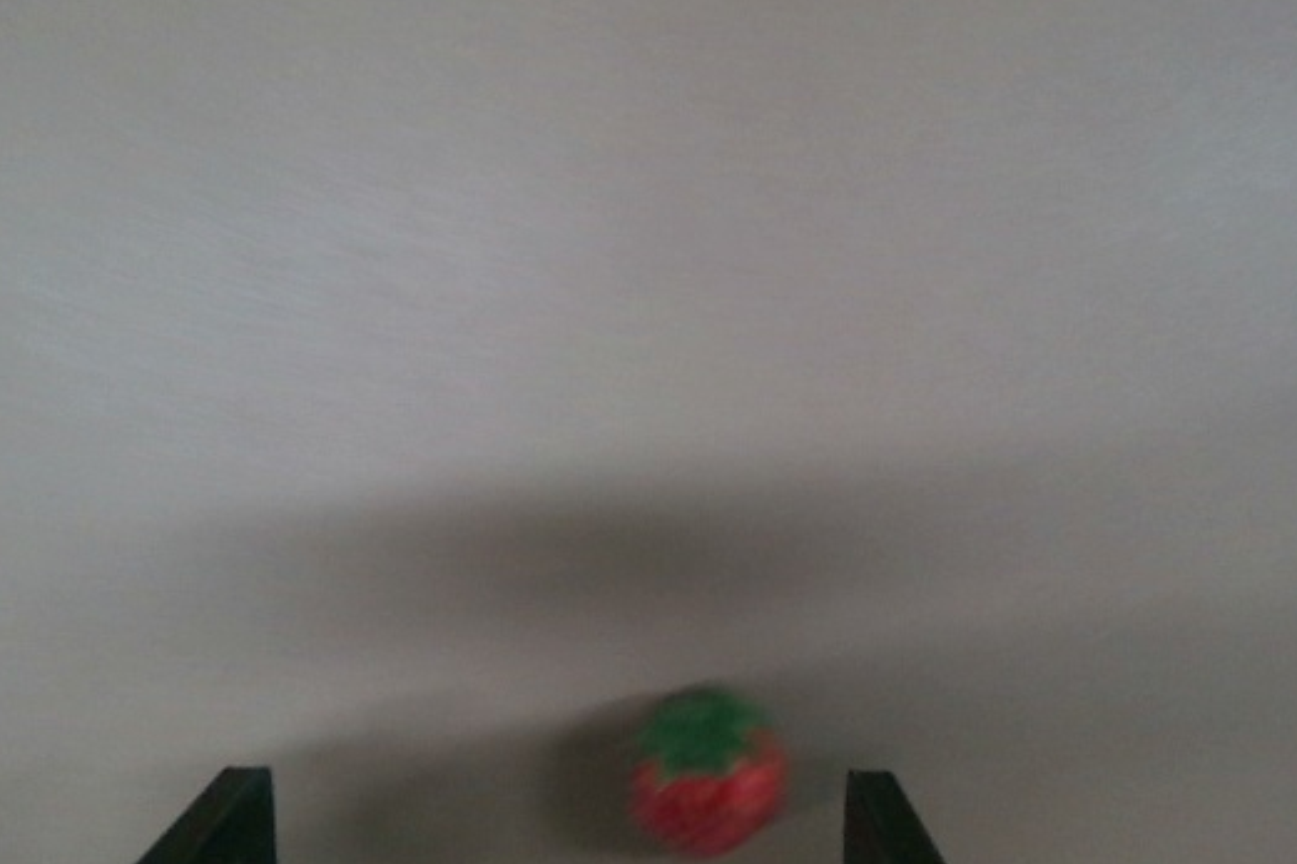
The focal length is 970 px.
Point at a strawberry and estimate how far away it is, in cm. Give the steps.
Position in the image: (710, 763)
Edge pixels: (709, 688), (709, 855)
Size in the image = 855 - 688 = 167 px
Actual size ≈ 3.5 cm
Depth = focal length * actual size / size in the image = 970 * 3.5 / 167 = 20.3 cm
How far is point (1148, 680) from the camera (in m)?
0.235
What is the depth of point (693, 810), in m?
0.197
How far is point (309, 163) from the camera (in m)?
0.207
